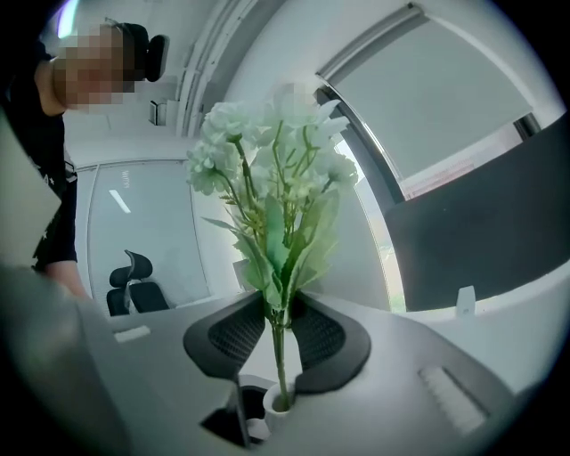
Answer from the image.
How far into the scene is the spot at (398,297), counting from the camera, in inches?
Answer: 16.2
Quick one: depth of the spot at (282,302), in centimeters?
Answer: 9.0
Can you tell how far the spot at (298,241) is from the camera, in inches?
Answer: 3.7
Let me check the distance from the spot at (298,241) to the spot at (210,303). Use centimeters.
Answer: 7.2
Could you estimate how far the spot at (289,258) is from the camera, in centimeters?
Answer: 9.2
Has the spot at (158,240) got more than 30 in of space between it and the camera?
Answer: yep
